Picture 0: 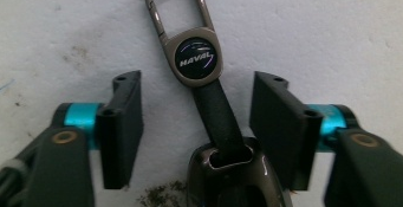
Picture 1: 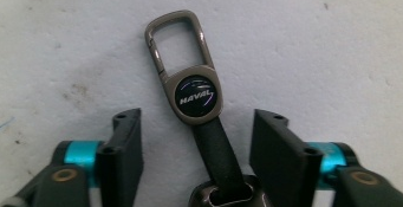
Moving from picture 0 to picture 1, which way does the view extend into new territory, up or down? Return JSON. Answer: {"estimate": "up"}
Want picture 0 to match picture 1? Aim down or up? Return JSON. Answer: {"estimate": "up"}
